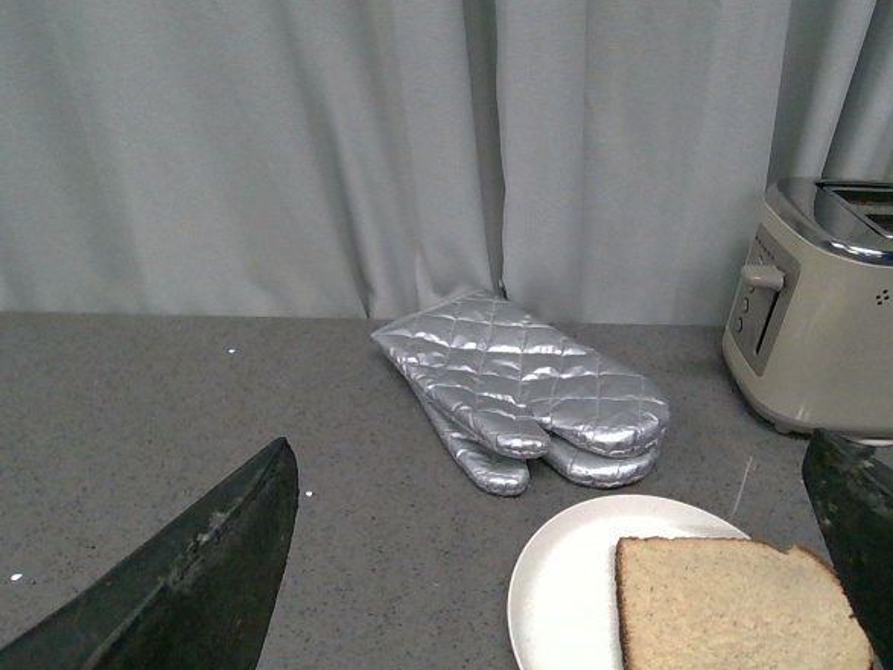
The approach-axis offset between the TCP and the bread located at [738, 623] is 15.0 centimetres.
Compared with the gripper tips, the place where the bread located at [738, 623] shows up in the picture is lower.
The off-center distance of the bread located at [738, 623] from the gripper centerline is 14.2 centimetres right.
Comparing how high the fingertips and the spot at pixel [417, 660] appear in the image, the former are higher.
